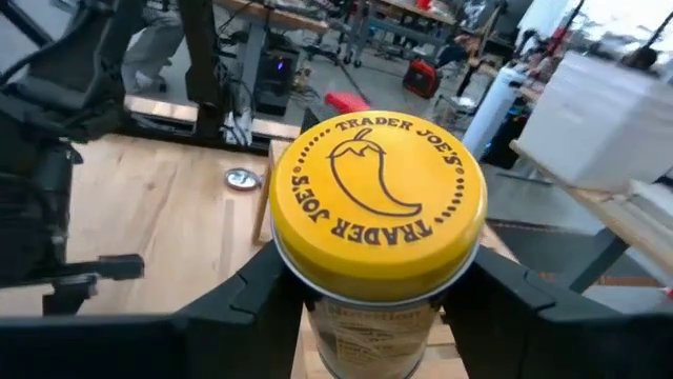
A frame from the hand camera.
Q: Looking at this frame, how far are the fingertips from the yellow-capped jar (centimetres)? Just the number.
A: 4.4
